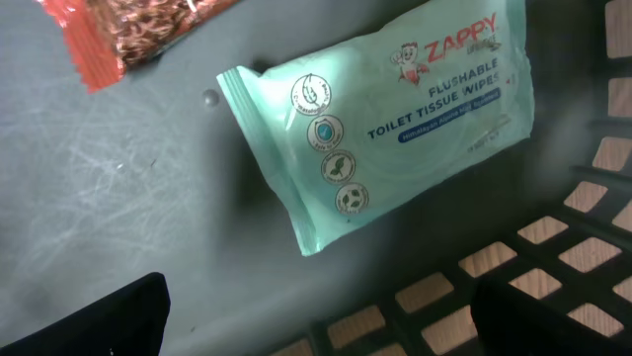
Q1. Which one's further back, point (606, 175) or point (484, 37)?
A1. point (606, 175)

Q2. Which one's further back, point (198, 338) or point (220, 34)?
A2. point (198, 338)

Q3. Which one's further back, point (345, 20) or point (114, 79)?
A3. point (345, 20)

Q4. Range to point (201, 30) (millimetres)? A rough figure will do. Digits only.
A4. 124

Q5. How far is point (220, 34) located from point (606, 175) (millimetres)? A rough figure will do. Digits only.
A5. 191

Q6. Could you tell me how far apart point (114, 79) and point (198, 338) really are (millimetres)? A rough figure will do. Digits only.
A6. 120

